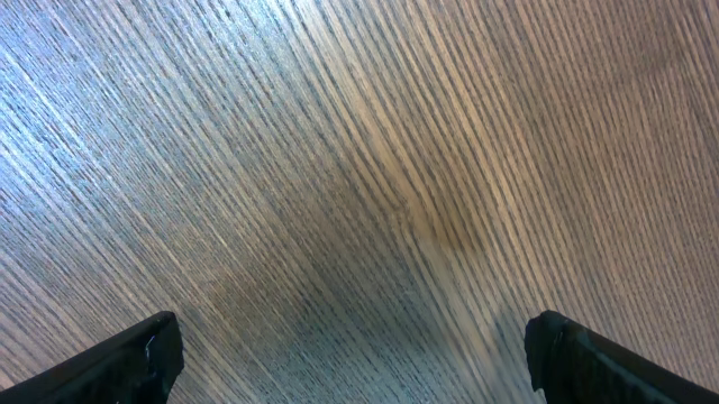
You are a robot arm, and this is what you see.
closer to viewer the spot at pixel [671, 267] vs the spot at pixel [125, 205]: The spot at pixel [125, 205].
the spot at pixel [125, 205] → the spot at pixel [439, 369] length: 11.0 cm.
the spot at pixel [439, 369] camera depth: 12.2 cm.
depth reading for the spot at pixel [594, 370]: 7.2 cm.
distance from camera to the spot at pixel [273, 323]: 11.2 cm.
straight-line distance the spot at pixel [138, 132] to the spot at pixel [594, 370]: 12.1 cm.
